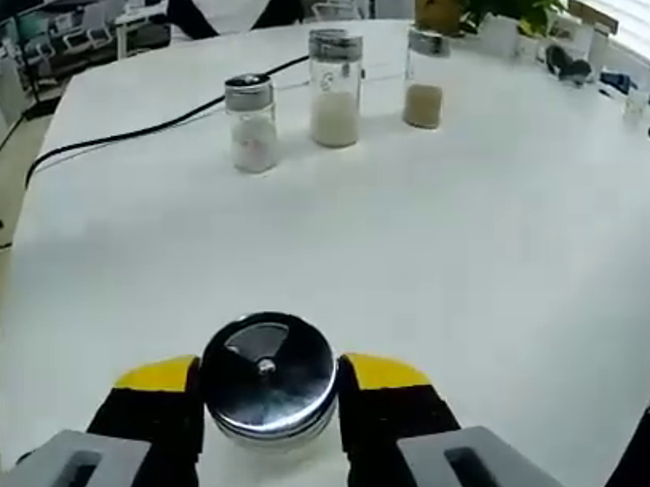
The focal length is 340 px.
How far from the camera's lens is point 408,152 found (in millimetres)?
362

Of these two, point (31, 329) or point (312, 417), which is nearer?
point (312, 417)

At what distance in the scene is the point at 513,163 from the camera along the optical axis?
0.36 m

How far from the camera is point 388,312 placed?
0.715 feet

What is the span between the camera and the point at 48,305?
0.634ft

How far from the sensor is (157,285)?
0.22m

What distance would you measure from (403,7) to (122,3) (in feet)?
10.28

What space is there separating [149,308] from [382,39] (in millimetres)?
907

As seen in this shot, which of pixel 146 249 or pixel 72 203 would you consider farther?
pixel 72 203

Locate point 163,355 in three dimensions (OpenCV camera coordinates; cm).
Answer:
(-9.7, 7.2, 18.4)

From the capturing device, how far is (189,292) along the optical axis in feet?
0.72

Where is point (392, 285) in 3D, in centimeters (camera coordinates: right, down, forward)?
(4.8, 3.0, 23.5)

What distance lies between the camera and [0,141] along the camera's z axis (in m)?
1.86

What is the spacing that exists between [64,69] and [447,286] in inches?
180.91

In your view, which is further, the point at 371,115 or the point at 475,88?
the point at 475,88

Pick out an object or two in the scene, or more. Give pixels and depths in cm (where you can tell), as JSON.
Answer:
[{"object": "short jar", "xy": [253, 123], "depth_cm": 28.8}, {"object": "black cable", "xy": [146, 131]}, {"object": "white table", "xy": [487, 230], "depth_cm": 27.6}, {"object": "seasoning bottle", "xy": [267, 384], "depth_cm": 9.7}]

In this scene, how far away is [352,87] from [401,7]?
8.893ft

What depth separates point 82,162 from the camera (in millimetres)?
339
